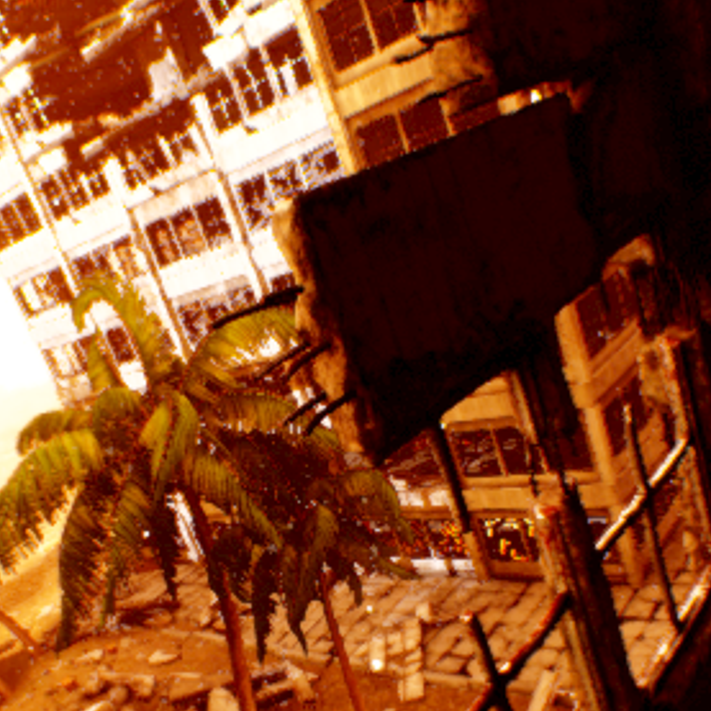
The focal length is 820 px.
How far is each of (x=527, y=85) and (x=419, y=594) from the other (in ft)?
83.8

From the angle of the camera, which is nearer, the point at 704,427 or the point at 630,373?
the point at 704,427

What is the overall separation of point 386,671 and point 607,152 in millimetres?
21940

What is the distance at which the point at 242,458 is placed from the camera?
50.7ft

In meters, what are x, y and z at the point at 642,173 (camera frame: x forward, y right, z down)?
(3.80, 1.21, -0.73)

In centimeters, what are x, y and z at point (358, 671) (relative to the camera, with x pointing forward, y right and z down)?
(2372, 8, 963)

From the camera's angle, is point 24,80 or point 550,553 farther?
point 24,80

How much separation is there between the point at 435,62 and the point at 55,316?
35354mm

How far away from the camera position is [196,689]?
2298 centimetres

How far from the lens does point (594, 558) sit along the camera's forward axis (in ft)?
10.2

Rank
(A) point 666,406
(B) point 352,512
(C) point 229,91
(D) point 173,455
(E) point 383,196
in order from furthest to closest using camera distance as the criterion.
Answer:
(C) point 229,91 > (B) point 352,512 > (D) point 173,455 > (A) point 666,406 > (E) point 383,196

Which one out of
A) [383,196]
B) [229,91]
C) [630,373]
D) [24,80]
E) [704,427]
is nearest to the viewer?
[383,196]

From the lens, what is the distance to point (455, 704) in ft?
67.9

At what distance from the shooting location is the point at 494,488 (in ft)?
82.4

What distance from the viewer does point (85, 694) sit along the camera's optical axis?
25.5m

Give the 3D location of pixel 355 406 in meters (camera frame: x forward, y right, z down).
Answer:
(2.24, 0.00, 0.15)

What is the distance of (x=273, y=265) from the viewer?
89.5ft

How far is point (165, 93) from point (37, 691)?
77.9 feet

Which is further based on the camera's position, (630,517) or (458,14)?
(630,517)

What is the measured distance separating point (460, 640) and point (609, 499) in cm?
589

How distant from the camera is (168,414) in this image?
12.9m

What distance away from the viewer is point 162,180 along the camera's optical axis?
2872cm

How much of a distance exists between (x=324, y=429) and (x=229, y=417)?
1919 mm
